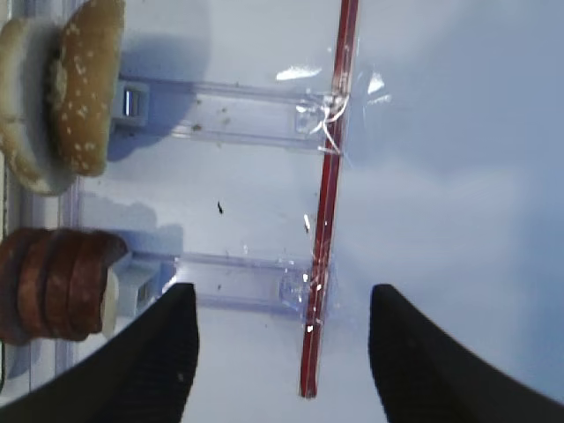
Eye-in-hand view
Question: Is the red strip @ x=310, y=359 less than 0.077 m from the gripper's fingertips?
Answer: No

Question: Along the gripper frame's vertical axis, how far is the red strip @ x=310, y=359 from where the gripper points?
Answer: Down by 0.134 m

